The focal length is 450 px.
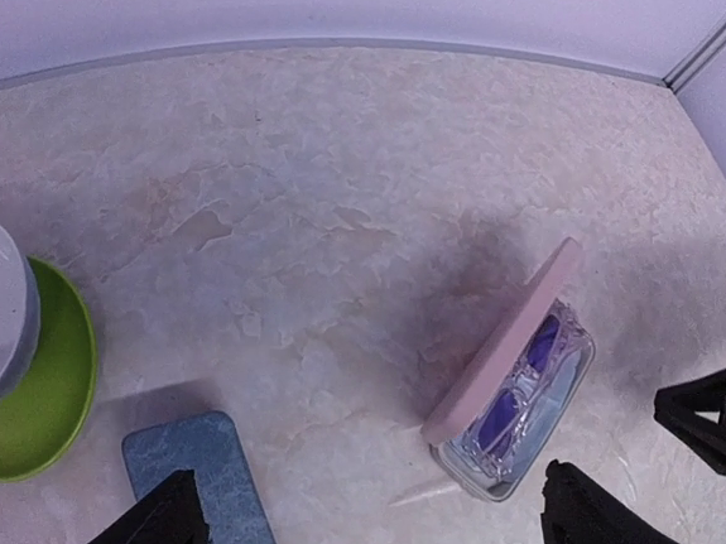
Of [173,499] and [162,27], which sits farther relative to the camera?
[162,27]

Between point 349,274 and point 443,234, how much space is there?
8.9cm

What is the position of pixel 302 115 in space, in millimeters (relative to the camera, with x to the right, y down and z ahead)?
(-53, -135, 368)

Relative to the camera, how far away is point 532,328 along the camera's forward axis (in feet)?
0.797

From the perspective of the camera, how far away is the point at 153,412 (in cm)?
24.8

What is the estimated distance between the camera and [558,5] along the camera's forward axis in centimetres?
46.6

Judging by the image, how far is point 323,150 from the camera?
0.359 meters

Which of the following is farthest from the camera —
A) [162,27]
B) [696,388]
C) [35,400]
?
[162,27]

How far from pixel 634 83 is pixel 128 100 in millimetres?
697

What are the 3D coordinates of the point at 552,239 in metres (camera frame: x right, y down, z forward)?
(0.174, -0.030, 0.385)

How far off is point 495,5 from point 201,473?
1.797 feet

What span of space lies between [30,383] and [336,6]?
43.7 cm

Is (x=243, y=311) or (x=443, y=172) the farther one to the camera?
(x=443, y=172)

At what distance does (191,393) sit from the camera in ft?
0.851

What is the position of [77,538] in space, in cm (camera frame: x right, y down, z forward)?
(-17.7, 16.4, 20.1)

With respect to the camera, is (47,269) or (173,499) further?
(47,269)

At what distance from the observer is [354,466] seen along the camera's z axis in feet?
0.874

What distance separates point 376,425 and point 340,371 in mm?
43

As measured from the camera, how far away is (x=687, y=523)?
11.89 inches

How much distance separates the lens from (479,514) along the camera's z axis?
0.270 m

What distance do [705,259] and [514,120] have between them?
1.019 feet

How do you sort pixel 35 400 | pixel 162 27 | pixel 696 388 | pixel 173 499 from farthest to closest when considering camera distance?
pixel 162 27
pixel 696 388
pixel 35 400
pixel 173 499

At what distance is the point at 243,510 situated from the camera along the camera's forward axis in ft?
0.688
